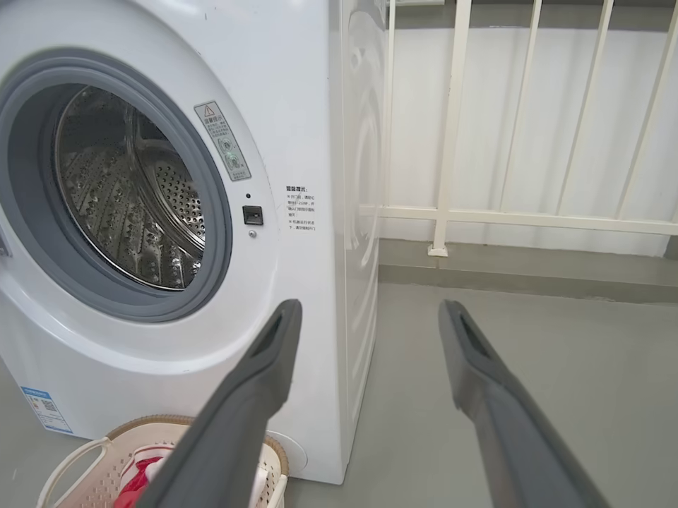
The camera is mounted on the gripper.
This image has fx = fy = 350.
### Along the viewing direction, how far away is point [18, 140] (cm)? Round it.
Depth: 46 cm.

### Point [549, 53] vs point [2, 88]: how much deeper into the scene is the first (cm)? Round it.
It's 69 cm deeper.

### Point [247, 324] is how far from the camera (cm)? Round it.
Point [247, 324] sits about 47 cm away.

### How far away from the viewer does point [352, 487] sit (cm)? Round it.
Around 56 cm.

